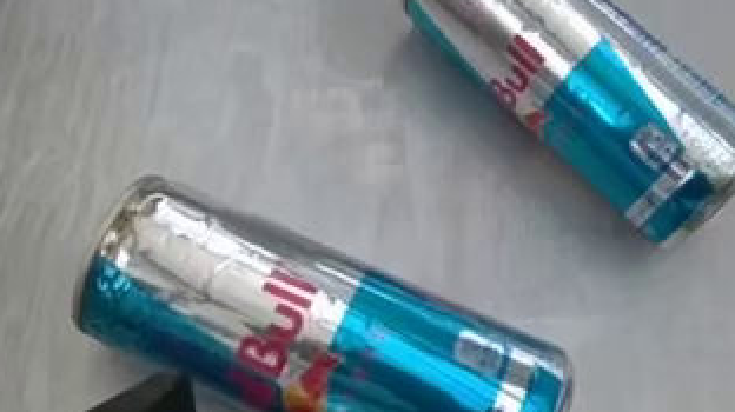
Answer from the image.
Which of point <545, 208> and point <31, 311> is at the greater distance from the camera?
Point <545, 208>
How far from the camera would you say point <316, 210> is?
Around 27.8 centimeters
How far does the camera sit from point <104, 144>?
Around 28.0 centimeters
